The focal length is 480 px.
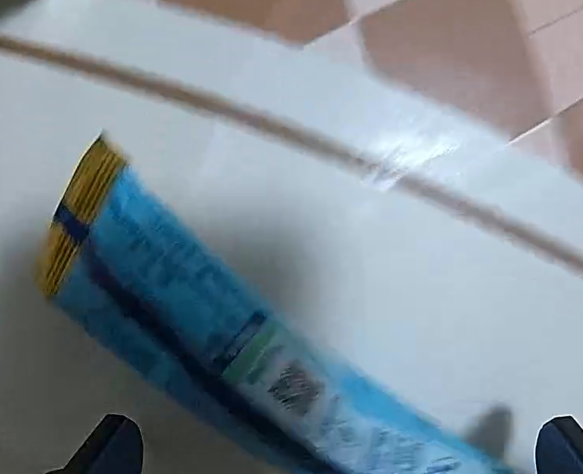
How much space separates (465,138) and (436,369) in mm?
51

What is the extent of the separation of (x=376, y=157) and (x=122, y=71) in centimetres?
5.8

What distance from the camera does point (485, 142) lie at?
0.322ft

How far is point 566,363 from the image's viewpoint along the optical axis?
0.326 ft

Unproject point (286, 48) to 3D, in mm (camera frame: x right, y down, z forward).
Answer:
(-2, -40, 97)

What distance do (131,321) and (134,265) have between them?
1.2 cm

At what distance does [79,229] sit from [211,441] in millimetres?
54

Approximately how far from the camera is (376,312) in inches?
3.89

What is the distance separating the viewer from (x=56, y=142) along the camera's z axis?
0.319ft

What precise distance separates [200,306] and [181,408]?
0.02 meters

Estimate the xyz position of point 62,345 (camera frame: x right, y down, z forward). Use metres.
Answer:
(-0.053, 0.023, 0.099)

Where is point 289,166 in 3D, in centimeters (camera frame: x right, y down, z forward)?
(-0.1, -1.4, 9.8)

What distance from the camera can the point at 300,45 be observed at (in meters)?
0.10

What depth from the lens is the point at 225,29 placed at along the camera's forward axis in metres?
0.10

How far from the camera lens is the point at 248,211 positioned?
0.10m

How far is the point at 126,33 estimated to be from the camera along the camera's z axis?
0.10 meters

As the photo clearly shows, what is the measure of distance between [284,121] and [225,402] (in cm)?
5.9

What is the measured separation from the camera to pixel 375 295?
0.10 meters
